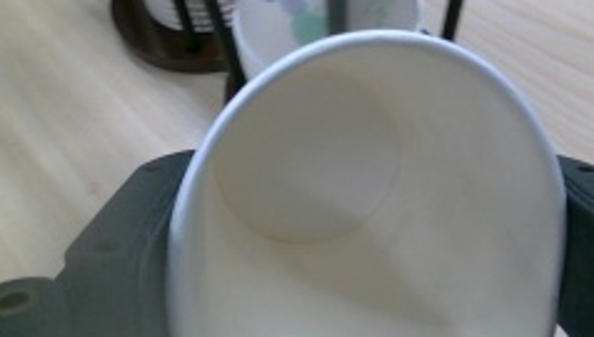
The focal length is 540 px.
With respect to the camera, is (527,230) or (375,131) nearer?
(527,230)

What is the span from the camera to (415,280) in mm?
119

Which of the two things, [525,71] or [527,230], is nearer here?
[527,230]

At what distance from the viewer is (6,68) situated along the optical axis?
0.297 meters

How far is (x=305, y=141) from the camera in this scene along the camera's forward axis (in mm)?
135

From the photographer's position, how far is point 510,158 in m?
0.088

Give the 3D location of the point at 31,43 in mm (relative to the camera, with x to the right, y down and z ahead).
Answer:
(-147, -70, 304)

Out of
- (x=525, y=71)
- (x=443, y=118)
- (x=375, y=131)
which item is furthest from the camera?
(x=525, y=71)

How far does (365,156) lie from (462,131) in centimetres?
4.5

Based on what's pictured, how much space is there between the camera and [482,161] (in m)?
0.095

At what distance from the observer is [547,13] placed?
0.903 feet

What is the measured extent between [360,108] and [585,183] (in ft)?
0.183

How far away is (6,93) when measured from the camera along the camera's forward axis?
287 millimetres

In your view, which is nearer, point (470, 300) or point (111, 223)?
point (111, 223)

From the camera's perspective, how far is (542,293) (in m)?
0.087

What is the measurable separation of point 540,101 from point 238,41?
0.472 ft

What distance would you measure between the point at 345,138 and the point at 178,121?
149 millimetres

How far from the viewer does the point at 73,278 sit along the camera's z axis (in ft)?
0.219

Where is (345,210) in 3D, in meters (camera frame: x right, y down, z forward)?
(0.013, 0.011, 0.148)

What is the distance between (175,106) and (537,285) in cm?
21.4

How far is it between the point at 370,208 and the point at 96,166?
15.9 centimetres

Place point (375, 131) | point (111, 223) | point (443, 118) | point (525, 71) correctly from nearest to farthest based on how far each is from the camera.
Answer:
1. point (111, 223)
2. point (443, 118)
3. point (375, 131)
4. point (525, 71)

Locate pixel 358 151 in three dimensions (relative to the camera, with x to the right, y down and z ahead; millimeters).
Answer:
(16, -5, 137)
